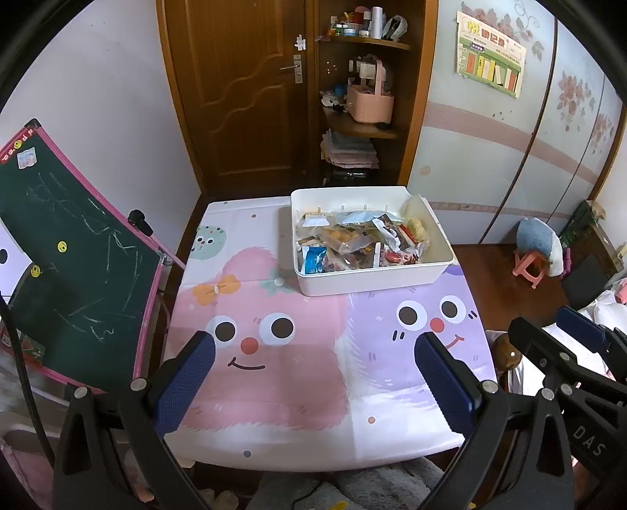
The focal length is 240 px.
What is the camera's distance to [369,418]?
1.080 ft

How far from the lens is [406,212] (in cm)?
59.0

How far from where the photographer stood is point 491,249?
4.650ft

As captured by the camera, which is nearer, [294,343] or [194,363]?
[194,363]

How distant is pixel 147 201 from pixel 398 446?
1.365 m

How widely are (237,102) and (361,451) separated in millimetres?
1659

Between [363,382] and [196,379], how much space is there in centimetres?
34.6

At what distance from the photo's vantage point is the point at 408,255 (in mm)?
438

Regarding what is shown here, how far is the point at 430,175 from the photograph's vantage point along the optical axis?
38.91 inches

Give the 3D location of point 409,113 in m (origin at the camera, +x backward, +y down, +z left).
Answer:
(-0.754, -0.596, -0.382)

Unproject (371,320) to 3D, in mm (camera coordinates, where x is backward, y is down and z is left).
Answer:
(-438, 102, -112)

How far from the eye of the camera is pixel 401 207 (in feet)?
1.949

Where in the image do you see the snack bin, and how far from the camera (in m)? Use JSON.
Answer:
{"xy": [376, 281], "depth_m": 0.435}

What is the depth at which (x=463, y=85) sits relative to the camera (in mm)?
609

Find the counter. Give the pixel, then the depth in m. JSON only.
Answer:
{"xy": [274, 392], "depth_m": 0.361}

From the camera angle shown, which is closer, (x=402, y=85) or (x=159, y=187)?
(x=402, y=85)

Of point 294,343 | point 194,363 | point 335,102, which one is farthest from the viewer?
point 335,102

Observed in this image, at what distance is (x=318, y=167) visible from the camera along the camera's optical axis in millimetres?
1581

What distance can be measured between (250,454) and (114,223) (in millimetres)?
682
